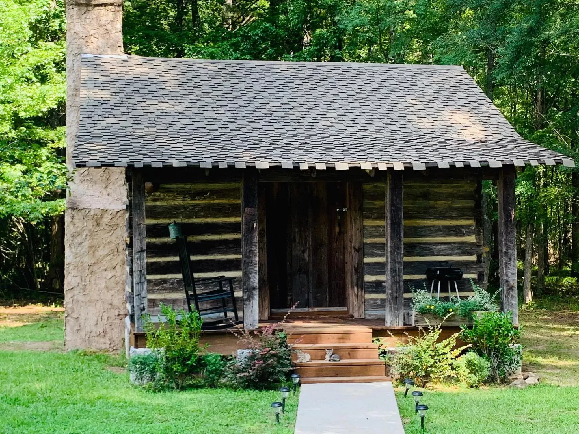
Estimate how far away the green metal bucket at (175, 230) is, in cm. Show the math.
Opposite edges: (175, 221), (175, 239)
Real span ≈ 27.0 cm
Span in pixels = 239 − 221 = 18 px
Focal length ≈ 670 px
Distance from the camera = focal length × real span ÷ span in pixels = 670 × 27.0 ÷ 18 = 1005.0 cm
